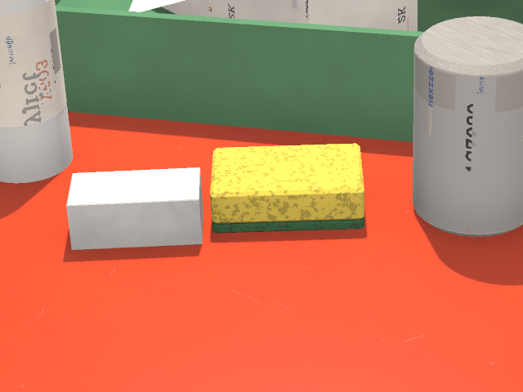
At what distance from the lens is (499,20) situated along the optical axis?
87.4 centimetres

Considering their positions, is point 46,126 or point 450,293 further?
point 46,126

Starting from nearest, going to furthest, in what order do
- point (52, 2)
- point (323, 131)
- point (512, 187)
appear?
point (512, 187)
point (52, 2)
point (323, 131)

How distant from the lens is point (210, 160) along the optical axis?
971 millimetres

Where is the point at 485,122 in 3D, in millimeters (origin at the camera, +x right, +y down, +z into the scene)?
(123, -41, 836)

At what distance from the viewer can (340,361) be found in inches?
30.71

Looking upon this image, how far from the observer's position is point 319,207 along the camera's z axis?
2.898ft

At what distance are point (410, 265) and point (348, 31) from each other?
17.7 centimetres

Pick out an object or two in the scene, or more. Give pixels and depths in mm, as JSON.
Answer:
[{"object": "can", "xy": [469, 126], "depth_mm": 838}, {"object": "block", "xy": [136, 208], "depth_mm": 870}]

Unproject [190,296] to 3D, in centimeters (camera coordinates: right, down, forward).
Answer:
(-3.9, 5.6, 83.7)

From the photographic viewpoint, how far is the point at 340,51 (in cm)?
96.2

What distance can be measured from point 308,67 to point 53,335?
0.27 m

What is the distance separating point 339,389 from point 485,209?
164 mm

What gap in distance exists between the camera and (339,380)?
2.512 ft

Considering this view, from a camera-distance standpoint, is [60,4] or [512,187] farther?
[60,4]

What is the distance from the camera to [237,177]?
0.90 metres

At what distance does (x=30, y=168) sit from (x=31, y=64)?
0.07m

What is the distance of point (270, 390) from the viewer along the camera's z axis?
761mm
